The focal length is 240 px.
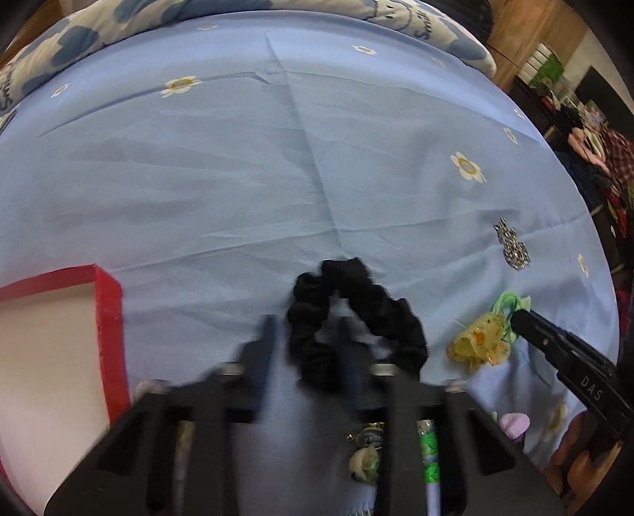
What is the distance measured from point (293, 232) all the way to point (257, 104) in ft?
0.451

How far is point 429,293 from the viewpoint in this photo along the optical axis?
5.59 inches

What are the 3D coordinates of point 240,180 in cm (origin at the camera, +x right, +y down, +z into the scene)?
(-4.3, -5.4, 15.1)

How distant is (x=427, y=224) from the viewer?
0.541 ft

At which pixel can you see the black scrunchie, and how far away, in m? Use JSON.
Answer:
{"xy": [357, 318], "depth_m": 0.122}

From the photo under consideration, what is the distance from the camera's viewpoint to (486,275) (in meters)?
0.157

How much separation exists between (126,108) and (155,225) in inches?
6.90

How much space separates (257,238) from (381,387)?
0.101 metres

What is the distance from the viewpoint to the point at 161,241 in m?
0.127

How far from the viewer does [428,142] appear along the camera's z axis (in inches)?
8.35

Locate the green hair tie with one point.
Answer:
(511, 304)

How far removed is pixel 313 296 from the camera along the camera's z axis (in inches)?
4.63

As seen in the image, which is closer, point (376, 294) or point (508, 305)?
point (376, 294)

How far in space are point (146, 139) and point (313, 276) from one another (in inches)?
7.06

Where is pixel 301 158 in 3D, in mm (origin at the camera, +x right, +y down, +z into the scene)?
(-3, -74, 166)

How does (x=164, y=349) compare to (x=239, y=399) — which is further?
(x=164, y=349)

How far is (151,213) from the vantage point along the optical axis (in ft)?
0.434

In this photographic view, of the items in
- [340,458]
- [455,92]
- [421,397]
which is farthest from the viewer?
[455,92]

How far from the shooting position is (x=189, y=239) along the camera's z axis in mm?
130
